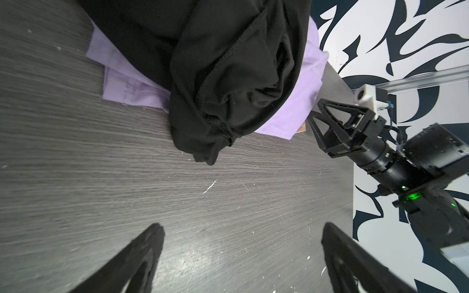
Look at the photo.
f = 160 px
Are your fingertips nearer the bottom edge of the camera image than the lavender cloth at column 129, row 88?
Yes.
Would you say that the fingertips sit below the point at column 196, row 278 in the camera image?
No.
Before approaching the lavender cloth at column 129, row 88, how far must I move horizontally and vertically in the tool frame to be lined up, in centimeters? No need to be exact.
Move the gripper 10 centimeters to the left and 6 centimeters up.
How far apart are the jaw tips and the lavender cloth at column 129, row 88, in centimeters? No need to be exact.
Close to 14 centimeters.
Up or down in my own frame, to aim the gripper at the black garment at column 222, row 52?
To aim directly at the black garment at column 222, row 52, the end effector must shift, in its own frame, up.
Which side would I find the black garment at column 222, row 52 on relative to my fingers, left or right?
Left, I think.
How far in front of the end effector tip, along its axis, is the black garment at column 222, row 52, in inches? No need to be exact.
3 inches along the approach axis.
